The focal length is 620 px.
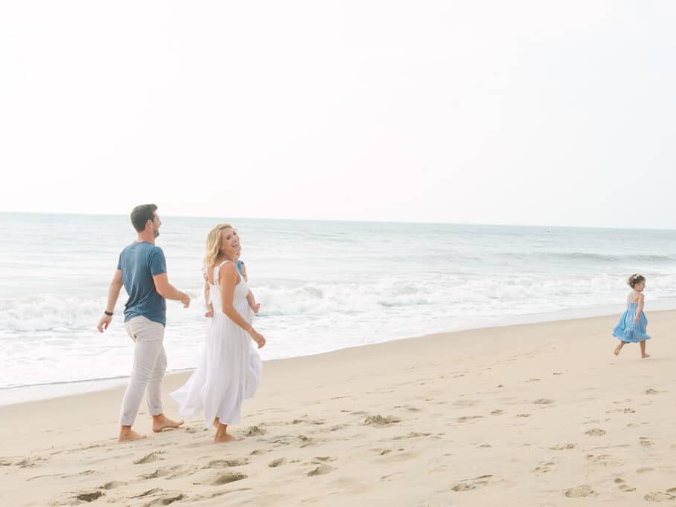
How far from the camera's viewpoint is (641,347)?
24.8 ft

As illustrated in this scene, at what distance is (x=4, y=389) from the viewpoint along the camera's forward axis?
730cm

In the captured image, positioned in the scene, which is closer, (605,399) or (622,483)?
(622,483)

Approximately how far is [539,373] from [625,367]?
0.95 metres

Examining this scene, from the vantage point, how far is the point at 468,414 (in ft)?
16.6

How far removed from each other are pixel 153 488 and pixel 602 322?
11081 millimetres

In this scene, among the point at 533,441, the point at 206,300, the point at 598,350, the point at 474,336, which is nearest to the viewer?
the point at 533,441

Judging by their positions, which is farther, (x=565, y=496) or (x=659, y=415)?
(x=659, y=415)

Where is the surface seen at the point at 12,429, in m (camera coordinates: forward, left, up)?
(5.75, 2.96, -1.60)

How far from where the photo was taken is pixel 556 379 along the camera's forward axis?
6.49 meters

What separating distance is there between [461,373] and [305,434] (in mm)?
3161

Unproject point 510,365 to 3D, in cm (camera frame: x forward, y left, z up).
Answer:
(777, -216, -140)

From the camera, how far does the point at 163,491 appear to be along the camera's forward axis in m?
3.51

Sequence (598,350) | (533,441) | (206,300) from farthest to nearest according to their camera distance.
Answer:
1. (598,350)
2. (206,300)
3. (533,441)

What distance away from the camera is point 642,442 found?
12.7 ft

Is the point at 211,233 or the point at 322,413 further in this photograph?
the point at 322,413

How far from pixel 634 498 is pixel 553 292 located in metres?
18.3

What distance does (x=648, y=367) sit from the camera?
6.82 m

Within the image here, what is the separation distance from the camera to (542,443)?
3.97 metres

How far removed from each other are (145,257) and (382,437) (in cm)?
222

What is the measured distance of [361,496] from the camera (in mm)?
3201

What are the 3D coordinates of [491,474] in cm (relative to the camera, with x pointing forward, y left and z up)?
(340, -84, -121)

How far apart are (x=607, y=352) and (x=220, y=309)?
5.82 metres
